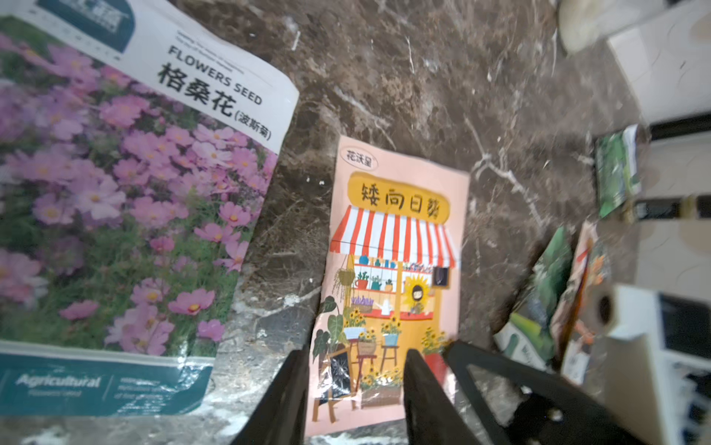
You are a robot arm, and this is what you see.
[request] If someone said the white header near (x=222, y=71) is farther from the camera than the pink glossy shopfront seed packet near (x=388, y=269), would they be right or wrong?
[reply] wrong
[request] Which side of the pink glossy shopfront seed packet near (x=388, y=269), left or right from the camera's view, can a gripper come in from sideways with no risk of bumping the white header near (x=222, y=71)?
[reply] right
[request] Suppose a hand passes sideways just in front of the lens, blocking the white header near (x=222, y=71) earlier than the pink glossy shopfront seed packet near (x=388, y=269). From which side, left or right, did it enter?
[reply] left
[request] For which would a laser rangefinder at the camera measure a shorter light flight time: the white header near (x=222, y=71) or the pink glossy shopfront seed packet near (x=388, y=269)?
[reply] the white header
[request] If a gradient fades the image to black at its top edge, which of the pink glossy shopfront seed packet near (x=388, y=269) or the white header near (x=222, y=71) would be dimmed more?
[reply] the white header
